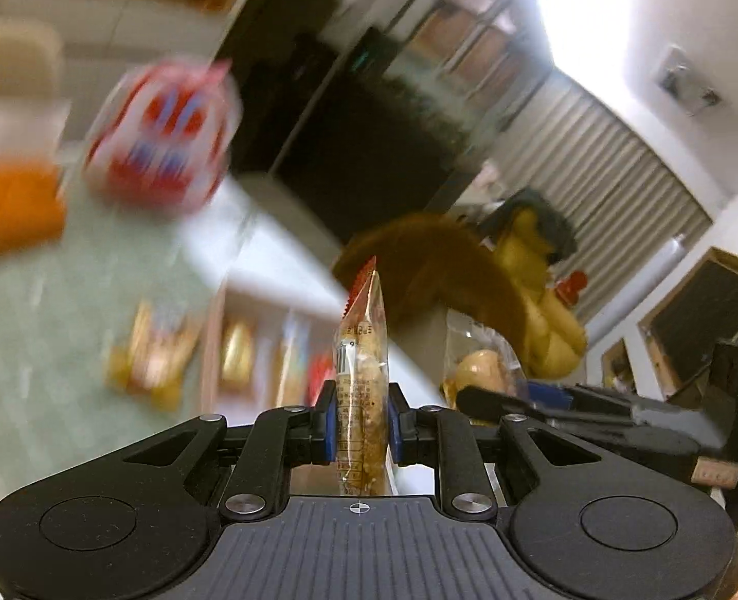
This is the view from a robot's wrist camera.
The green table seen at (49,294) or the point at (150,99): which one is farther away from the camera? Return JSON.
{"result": "point at (150,99)"}
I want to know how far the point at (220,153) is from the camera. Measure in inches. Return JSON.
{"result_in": 19.3}
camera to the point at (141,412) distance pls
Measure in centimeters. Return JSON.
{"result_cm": 30.1}
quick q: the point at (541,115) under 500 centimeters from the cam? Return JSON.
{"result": true}
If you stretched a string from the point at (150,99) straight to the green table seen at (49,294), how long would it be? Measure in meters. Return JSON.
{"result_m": 0.264}
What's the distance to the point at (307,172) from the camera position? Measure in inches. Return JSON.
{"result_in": 93.7}
